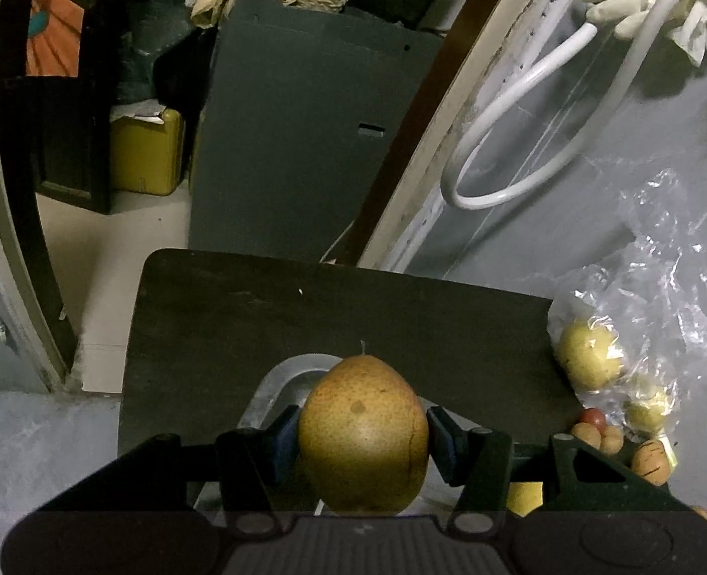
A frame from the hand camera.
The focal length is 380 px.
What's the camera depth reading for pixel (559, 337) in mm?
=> 298 mm
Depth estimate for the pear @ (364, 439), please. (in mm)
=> 115 mm
